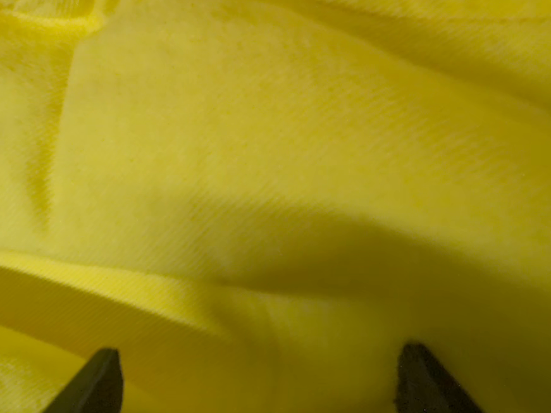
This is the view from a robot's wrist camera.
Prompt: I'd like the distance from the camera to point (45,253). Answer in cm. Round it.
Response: 12 cm.

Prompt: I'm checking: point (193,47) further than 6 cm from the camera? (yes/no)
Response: Yes.

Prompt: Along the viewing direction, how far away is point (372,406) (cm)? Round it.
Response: 11 cm.

